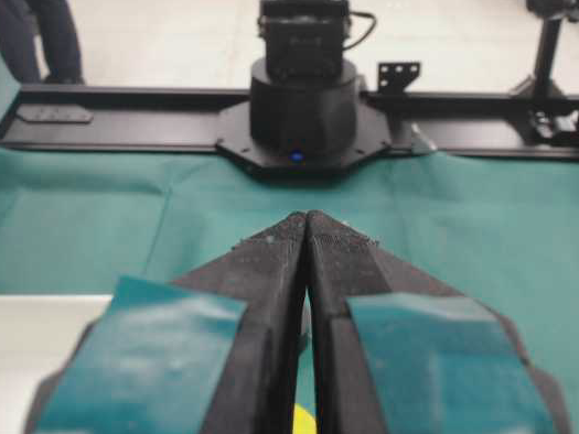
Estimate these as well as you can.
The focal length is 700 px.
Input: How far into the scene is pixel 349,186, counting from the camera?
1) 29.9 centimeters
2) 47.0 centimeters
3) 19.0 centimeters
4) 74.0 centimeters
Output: 4
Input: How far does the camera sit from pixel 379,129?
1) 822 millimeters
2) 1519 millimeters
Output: 1
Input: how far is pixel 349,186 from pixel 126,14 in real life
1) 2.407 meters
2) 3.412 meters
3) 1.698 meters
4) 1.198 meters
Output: 2
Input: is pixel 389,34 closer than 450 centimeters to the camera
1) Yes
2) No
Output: 1
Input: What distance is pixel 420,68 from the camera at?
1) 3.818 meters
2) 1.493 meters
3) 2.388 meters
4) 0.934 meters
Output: 4
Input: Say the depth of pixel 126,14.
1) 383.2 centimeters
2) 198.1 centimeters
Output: 1
